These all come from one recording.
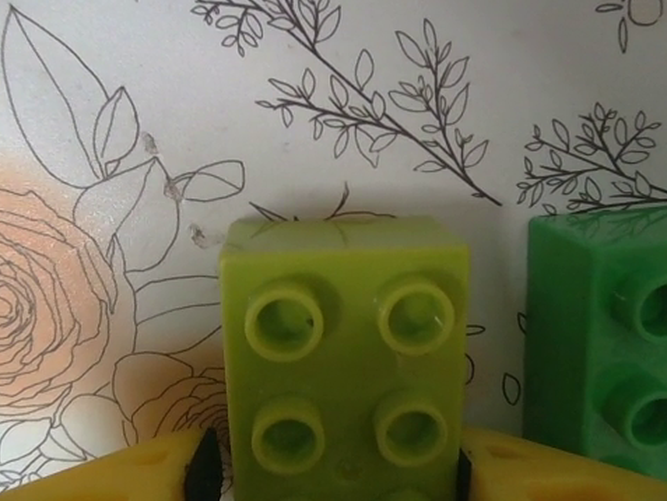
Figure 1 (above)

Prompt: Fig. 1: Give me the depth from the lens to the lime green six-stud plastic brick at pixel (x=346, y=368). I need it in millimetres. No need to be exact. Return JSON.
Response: {"result_mm": 73}

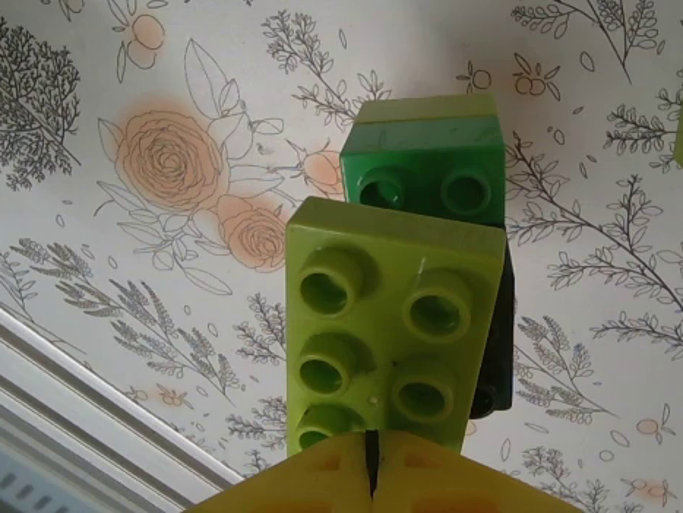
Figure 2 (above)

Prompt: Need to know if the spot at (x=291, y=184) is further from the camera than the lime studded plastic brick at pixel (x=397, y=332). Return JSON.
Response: {"result": true}

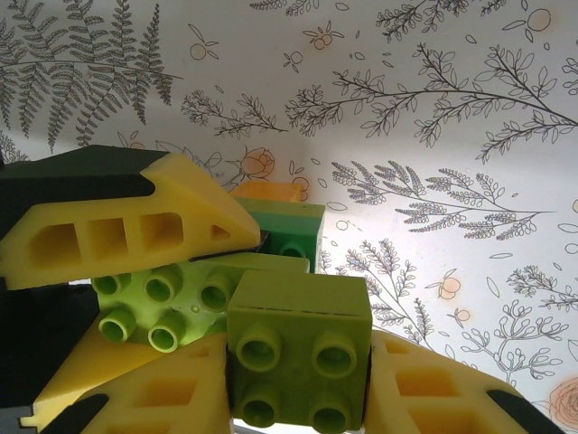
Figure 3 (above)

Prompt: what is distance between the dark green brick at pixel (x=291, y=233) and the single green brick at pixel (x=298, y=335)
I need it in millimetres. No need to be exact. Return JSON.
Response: {"result_mm": 47}

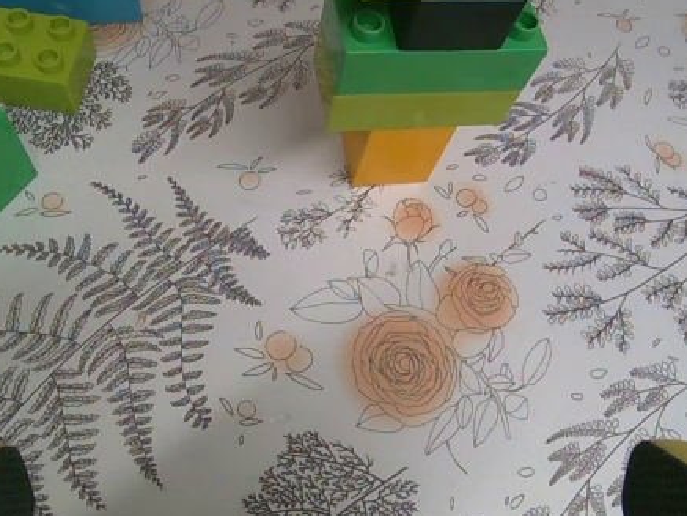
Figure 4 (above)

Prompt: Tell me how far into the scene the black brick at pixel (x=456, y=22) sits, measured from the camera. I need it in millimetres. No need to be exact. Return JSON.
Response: {"result_mm": 167}

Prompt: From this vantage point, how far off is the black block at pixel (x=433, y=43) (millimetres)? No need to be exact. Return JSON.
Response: {"result_mm": 173}

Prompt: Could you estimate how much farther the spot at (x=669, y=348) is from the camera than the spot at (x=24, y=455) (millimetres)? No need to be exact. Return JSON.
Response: {"result_mm": 54}

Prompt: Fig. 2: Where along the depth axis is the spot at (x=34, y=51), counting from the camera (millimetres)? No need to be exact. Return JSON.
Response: {"result_mm": 190}

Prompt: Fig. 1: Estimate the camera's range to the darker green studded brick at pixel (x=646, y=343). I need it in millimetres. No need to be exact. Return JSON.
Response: {"result_mm": 75}

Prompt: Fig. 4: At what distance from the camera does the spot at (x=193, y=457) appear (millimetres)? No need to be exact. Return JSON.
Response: {"result_mm": 194}

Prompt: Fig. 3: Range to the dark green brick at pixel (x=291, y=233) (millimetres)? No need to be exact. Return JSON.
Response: {"result_mm": 119}

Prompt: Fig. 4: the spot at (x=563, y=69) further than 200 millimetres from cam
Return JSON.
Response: {"result": true}

